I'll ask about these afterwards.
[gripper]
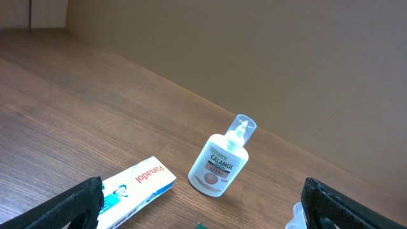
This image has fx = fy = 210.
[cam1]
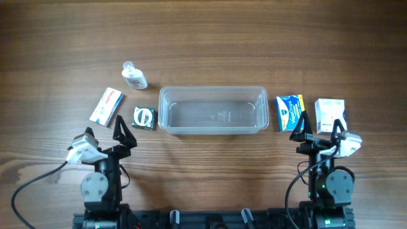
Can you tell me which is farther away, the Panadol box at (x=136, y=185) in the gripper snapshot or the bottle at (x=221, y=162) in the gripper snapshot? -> It would be the bottle.
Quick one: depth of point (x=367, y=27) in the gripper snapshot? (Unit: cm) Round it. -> Roughly 47 cm from the viewpoint.
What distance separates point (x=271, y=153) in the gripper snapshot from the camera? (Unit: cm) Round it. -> That's 52 cm.
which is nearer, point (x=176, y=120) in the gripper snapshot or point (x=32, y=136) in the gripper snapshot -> Pretty sure it's point (x=32, y=136) in the gripper snapshot.
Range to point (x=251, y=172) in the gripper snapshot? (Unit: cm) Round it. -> About 42 cm from the camera.
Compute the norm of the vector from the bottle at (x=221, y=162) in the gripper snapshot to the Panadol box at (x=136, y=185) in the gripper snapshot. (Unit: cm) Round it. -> ~11 cm
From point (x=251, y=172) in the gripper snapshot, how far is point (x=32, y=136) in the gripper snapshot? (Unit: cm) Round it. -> Somewhere around 37 cm.
